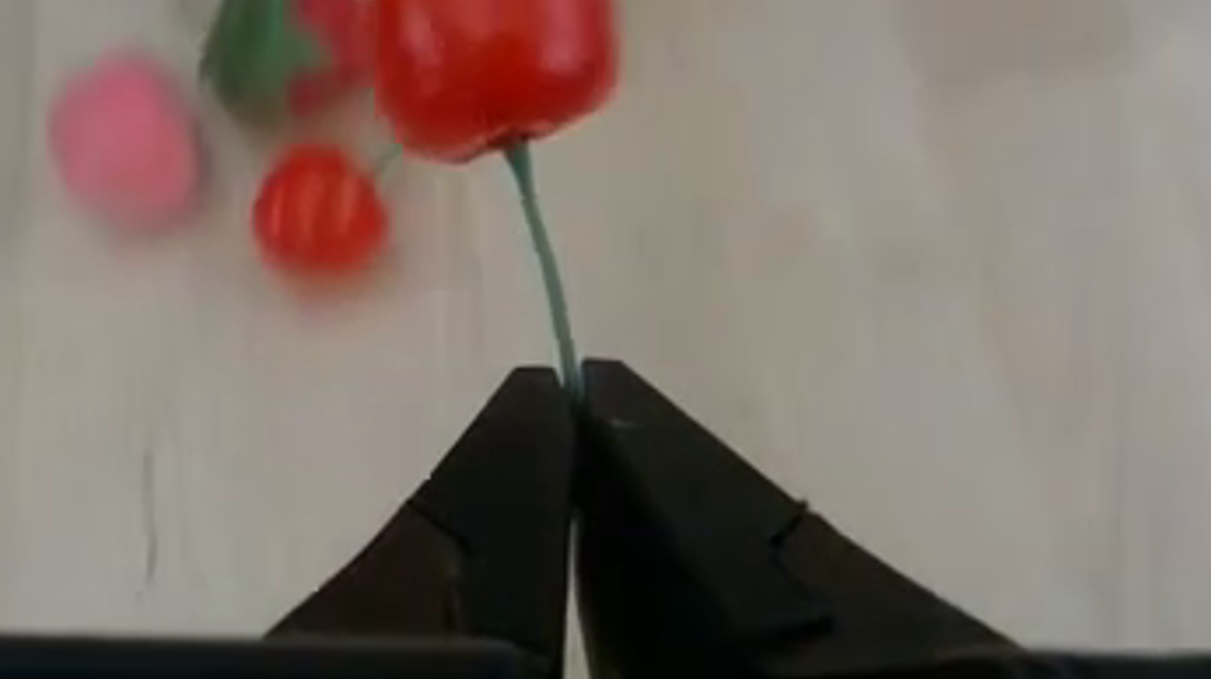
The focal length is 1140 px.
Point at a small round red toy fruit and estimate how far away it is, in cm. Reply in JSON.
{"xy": [316, 211], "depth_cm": 20.9}
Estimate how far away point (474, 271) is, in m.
0.221
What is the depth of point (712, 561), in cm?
6.7
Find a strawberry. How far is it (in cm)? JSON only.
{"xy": [285, 43], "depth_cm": 21.8}
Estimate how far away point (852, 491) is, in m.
0.201
